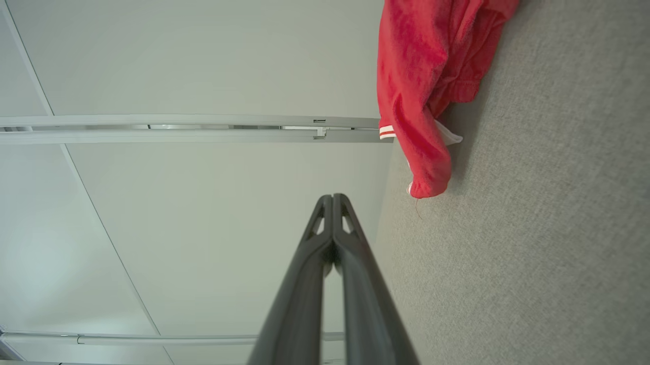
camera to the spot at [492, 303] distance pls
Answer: 172 millimetres
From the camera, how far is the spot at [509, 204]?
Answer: 159 millimetres
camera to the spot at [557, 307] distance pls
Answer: 130 millimetres
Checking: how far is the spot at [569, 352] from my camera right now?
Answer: 123 millimetres
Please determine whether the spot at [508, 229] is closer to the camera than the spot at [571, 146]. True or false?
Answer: false
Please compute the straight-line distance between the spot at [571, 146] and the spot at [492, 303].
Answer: 115 millimetres
